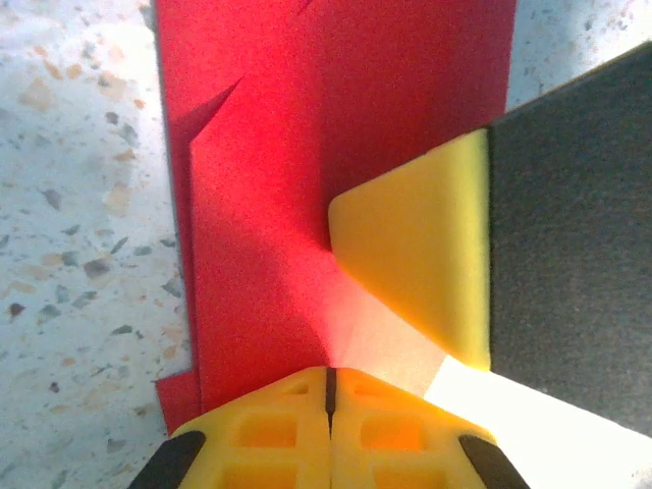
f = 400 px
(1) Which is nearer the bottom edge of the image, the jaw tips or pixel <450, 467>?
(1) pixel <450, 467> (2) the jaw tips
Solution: 1
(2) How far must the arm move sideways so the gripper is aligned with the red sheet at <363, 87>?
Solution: Right: 0.006 meters
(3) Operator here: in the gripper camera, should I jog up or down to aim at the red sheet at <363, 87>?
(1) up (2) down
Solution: 1
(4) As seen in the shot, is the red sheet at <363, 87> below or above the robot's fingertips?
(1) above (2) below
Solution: 1
